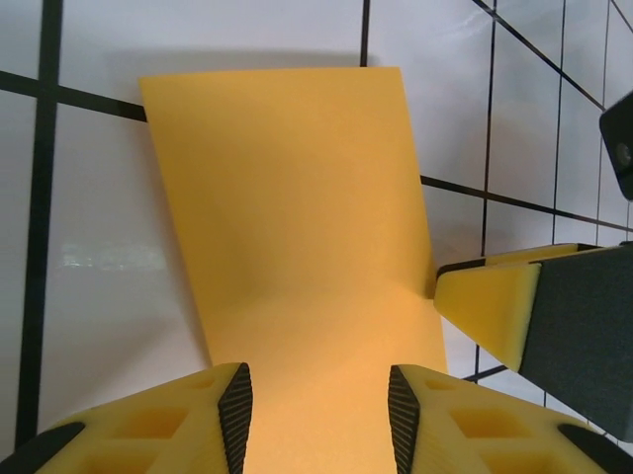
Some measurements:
**closer to camera: point (216, 103) or point (319, 335)?**
point (216, 103)

**closer to camera: point (50, 228) or point (316, 368)?**
point (50, 228)

**How far is point (19, 419) from point (216, 103)?**
8.8 centimetres

**Measure point (50, 228) to point (316, 368), straight line.**
8.7 centimetres

**How far does the camera sit from point (130, 121)?**
9.8 centimetres

